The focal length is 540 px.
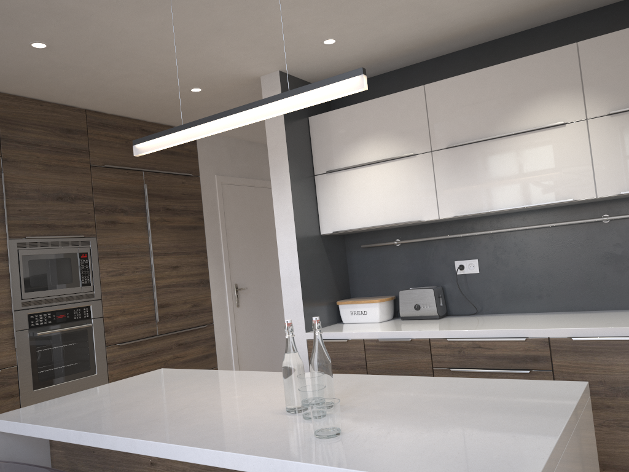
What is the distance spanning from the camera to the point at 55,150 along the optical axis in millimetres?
3565

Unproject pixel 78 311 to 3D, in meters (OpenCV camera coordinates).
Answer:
(-1.55, 0.49, 3.58)

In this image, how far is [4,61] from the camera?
2877mm

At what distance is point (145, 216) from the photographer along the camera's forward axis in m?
4.12

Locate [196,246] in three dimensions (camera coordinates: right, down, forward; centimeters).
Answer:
(-98, 9, 452)

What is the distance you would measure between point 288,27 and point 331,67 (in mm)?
706

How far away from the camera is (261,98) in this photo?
396cm

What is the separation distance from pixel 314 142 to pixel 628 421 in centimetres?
235

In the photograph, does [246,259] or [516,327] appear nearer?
[516,327]

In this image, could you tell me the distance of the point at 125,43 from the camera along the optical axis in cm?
282

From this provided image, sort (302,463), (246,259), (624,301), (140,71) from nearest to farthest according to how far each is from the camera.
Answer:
(302,463) < (624,301) < (140,71) < (246,259)

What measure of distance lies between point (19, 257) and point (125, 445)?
223 centimetres

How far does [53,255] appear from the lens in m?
6.87

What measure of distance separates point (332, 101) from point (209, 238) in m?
1.61

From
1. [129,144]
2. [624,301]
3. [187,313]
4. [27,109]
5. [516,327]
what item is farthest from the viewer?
[187,313]

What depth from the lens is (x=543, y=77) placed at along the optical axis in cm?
284

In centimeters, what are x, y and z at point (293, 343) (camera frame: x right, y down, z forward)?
(-6, 32, 160)

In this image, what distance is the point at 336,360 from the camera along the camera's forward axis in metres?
3.24

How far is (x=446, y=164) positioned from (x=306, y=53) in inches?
41.0

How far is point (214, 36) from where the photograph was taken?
2.84 meters

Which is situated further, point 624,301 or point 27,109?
point 27,109

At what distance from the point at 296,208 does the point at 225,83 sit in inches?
37.9

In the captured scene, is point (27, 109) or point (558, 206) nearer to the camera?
point (558, 206)
